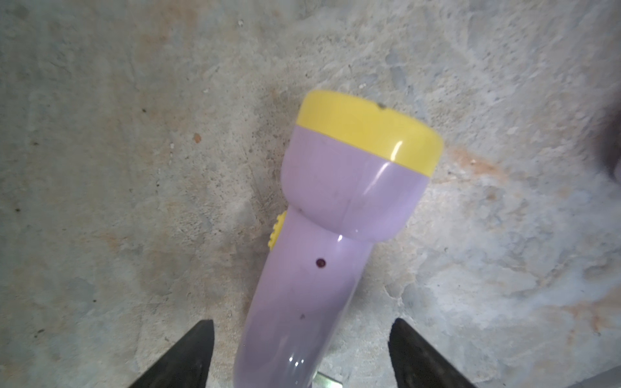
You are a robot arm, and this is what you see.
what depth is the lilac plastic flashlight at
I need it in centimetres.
5.9 cm.

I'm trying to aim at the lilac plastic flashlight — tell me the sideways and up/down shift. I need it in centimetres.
Right by 1.7 cm, up by 7.2 cm.

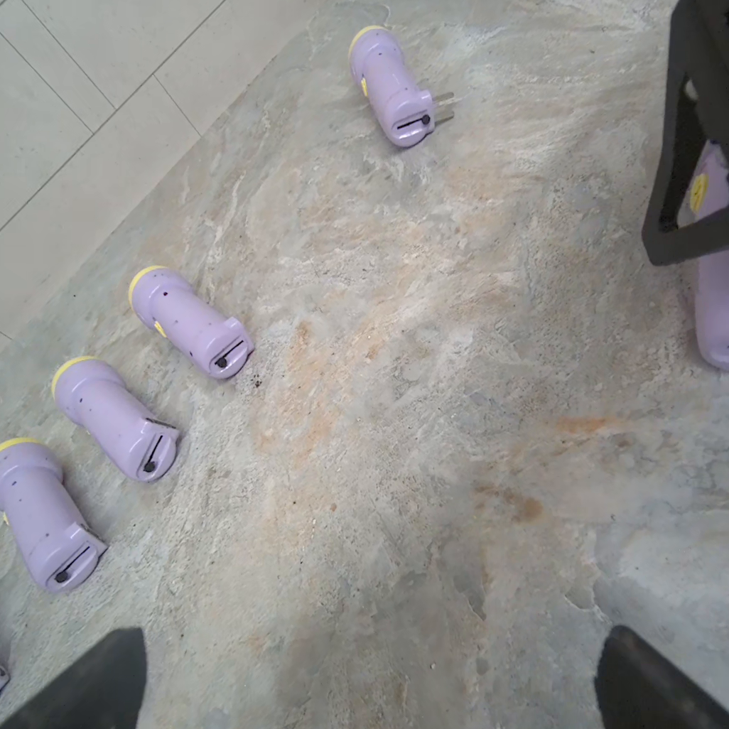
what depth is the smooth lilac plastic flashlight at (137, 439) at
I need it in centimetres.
28.6 cm.

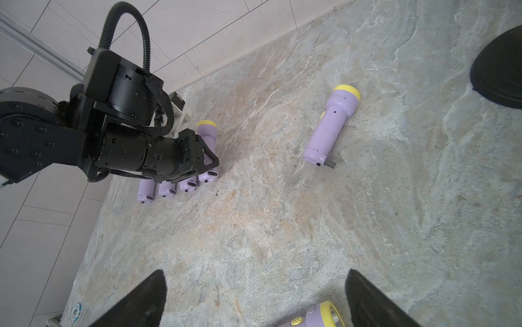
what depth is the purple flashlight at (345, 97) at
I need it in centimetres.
29.0 cm.

